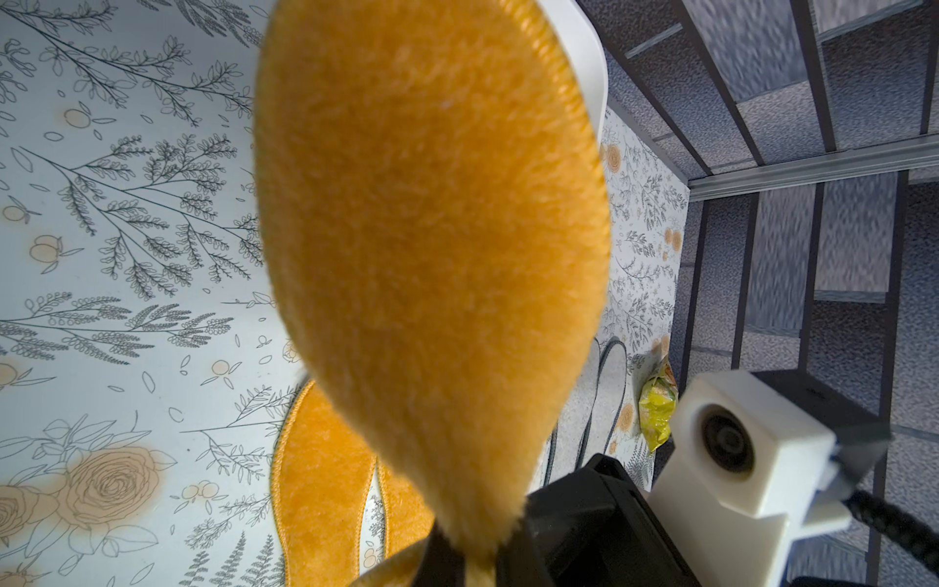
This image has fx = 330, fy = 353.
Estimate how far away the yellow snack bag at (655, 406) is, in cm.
55.2
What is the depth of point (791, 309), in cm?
58.7
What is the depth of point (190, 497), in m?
0.215
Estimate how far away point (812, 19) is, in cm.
37.2
